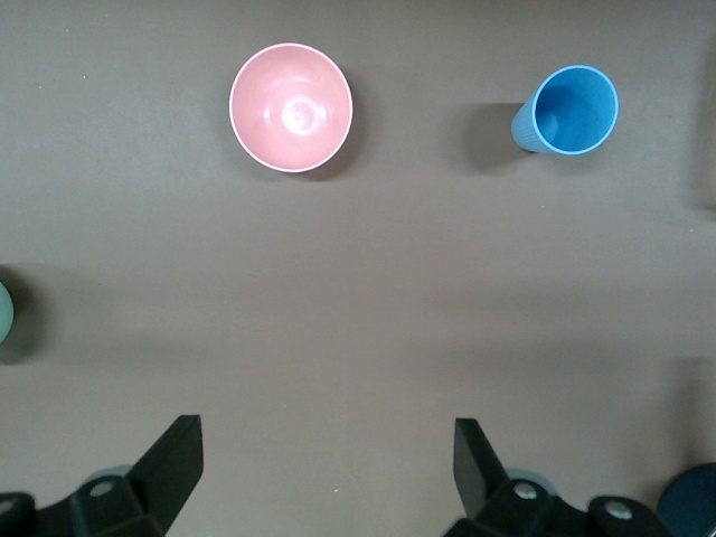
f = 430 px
In camera coordinates, the spot at (611, 138) has a depth of 20.5 inches.
The spot at (477, 505) sits 4.6 inches from the camera.
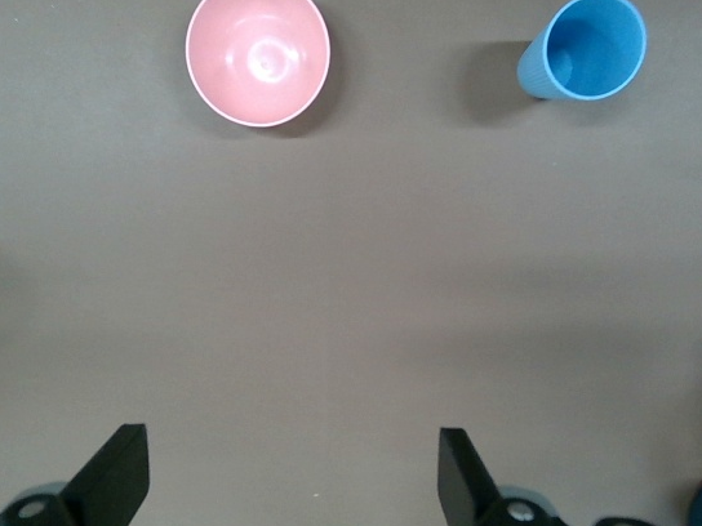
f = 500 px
In camera coordinates, the spot at (263, 58) has a depth of 19.7 inches.
The spot at (520, 428) sits 23.4 inches from the camera.
